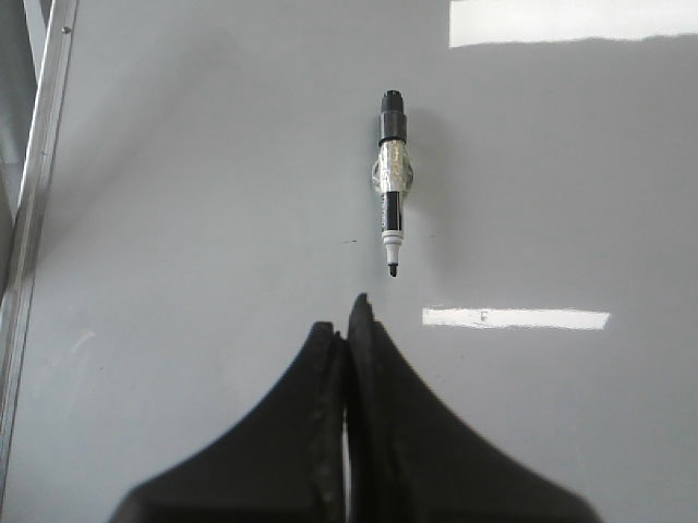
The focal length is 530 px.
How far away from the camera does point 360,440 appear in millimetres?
94

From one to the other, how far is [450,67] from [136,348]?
31.1 cm

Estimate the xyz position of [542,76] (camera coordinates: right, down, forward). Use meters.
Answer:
(0.145, -0.121, 0.406)

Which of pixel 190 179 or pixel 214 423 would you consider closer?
pixel 214 423

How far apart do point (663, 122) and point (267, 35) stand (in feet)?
1.00

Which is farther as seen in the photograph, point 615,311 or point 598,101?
point 598,101

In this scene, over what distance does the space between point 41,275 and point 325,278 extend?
0.21m

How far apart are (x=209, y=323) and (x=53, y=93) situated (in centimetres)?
22.3

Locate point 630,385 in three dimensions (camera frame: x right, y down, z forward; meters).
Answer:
(0.183, 0.097, 0.352)

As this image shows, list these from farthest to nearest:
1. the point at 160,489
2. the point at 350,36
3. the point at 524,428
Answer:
the point at 350,36, the point at 524,428, the point at 160,489

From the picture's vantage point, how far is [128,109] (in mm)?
420

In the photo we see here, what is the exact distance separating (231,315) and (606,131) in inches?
11.90

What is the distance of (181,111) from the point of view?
0.42 m

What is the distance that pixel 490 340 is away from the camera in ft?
1.19

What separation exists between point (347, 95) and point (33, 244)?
25.8 centimetres

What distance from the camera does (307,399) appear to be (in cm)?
8.6

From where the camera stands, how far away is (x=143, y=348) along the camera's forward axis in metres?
0.38

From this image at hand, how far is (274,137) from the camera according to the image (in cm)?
40.8

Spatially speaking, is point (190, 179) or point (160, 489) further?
point (190, 179)

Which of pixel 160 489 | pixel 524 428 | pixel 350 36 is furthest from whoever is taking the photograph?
pixel 350 36

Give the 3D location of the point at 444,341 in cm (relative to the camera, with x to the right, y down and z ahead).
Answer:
(6.5, 7.1, 36.5)

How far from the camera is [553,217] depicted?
0.38m

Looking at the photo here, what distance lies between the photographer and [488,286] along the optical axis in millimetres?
373
